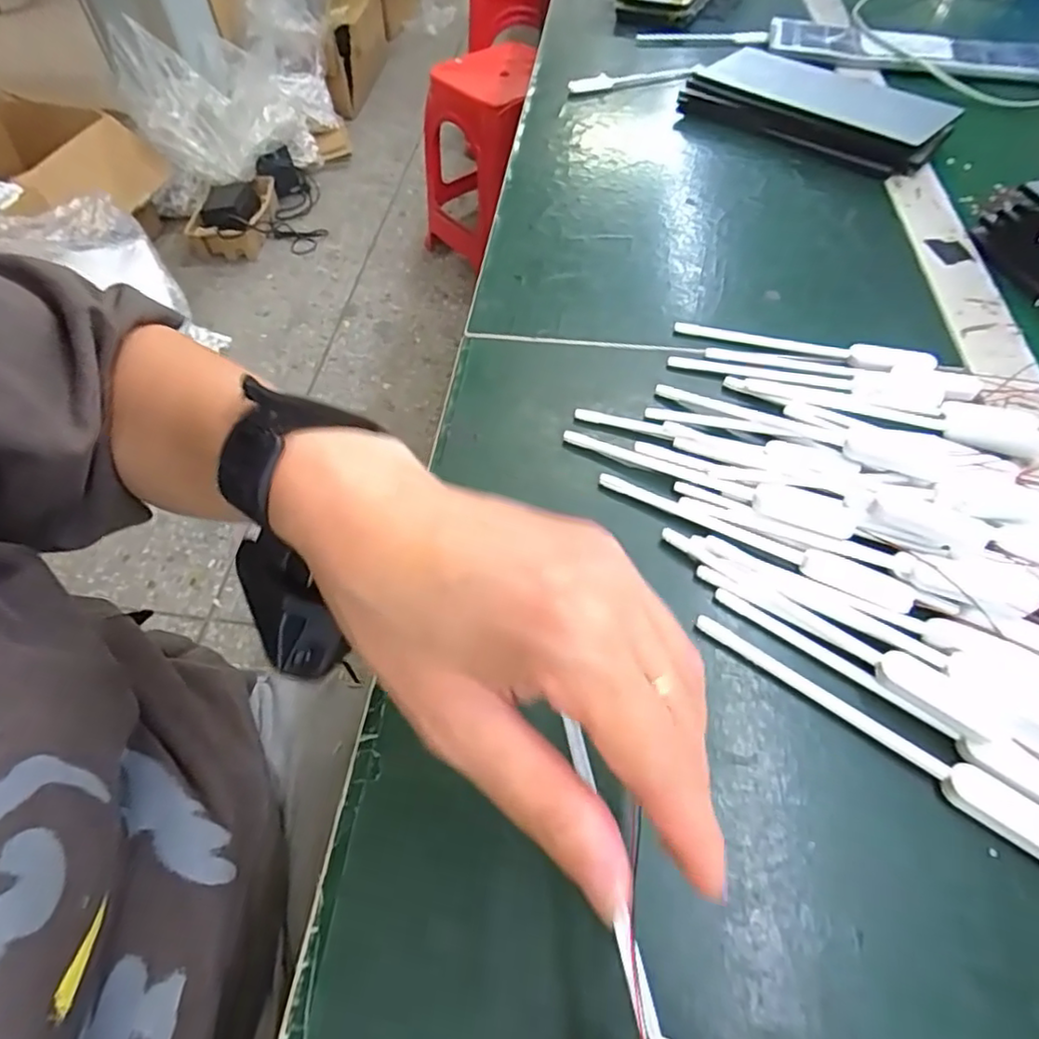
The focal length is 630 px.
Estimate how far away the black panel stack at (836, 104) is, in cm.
55.2
